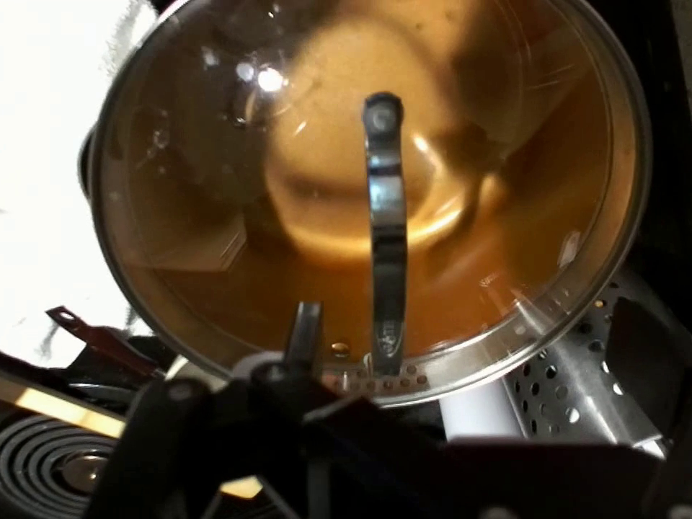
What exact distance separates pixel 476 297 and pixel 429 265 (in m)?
0.040

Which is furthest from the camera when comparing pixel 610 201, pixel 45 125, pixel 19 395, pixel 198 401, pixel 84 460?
pixel 84 460

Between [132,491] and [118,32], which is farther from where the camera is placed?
[118,32]

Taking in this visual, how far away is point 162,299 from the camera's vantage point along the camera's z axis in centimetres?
26.2

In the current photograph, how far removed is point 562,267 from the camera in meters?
0.266

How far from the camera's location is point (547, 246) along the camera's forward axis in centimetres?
27.6

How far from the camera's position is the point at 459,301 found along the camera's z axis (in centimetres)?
31.1

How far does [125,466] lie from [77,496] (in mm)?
550

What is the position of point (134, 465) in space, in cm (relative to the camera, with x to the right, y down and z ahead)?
(-3.5, 3.4, 8.9)

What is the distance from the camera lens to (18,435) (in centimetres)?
48.8

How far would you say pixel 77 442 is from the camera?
0.496 m

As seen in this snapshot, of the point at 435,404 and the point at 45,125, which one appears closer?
the point at 45,125

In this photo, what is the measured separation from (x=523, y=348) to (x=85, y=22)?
273 mm

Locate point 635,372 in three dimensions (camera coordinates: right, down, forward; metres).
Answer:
(0.078, 0.031, 0.140)

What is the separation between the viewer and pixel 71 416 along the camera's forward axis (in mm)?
466

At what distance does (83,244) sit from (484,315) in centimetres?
23.1

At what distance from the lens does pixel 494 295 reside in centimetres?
29.9

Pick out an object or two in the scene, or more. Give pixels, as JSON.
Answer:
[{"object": "lidded pot", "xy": [331, 282]}, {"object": "dark metal lid handle", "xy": [386, 238]}]
